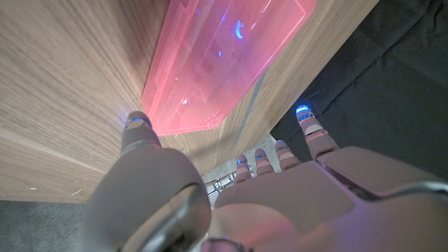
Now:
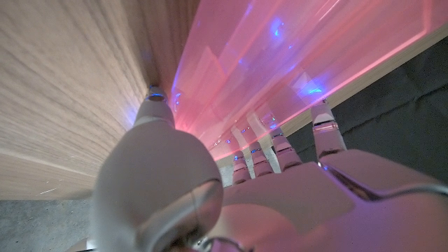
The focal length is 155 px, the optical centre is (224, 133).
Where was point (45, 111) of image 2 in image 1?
[70, 113]
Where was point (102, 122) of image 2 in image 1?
[106, 118]
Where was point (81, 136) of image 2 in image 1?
[94, 132]
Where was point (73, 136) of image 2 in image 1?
[89, 132]
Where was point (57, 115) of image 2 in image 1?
[78, 115]
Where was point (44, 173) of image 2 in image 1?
[73, 172]
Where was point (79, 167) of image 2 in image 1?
[97, 164]
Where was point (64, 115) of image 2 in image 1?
[82, 115]
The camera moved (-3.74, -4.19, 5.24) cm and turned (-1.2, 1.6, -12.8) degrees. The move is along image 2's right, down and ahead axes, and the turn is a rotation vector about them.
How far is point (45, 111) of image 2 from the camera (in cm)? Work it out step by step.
Same point in image 1: (70, 113)
Lens distortion: small
With the camera's turn undone = (70, 113) rotated by (1.2, -1.6, 12.8) degrees = (69, 74)
Parallax in y = 74 − 111 = -37 px
Pixels from centre = 74 − 133 = -59 px
Depth = (focal length × move down − pixels from centre × move ahead) ÷ parallax = (155 × (-4.19) − (-59) × 5.24) ÷ (-37) = (-649.45 − (-309.16)) ÷ (-37) = -340.29 ÷ (-37) = 9.2 cm
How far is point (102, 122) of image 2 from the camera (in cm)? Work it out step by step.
Same point in image 1: (106, 118)
Lens distortion: small
With the camera's turn undone = (106, 118) rotated by (1.2, -1.6, 12.8) degrees = (105, 87)
Parallax in y = 87 − 122 = -35 px
Pixels from centre = 87 − 133 = -46 px
Depth = (focal length × move down − pixels from centre × move ahead) ÷ parallax = (155 × (-4.19) − (-46) × 5.24) ÷ (-35) = (-649.45 − (-241.04)) ÷ (-35) = -408.41 ÷ (-35) = 11.7 cm
